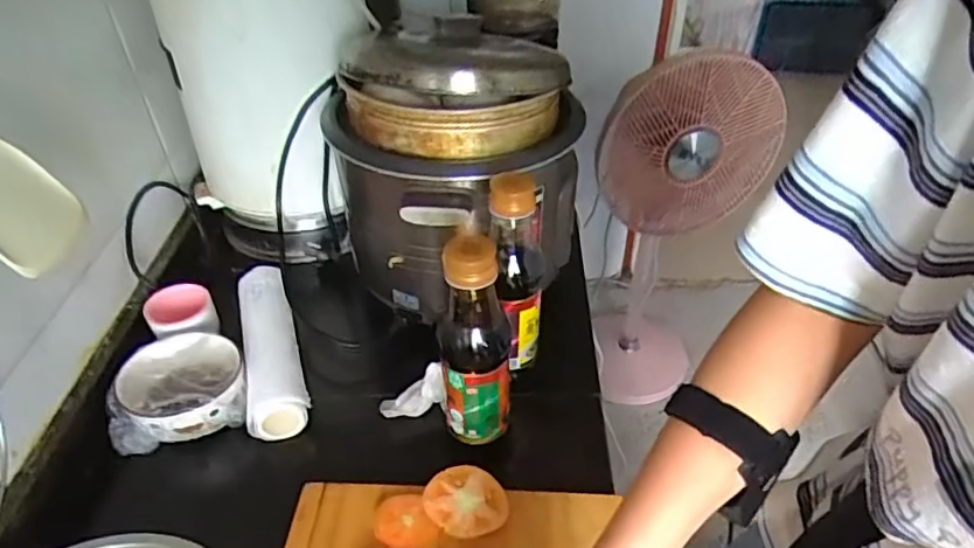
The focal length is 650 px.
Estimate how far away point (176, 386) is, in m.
0.66
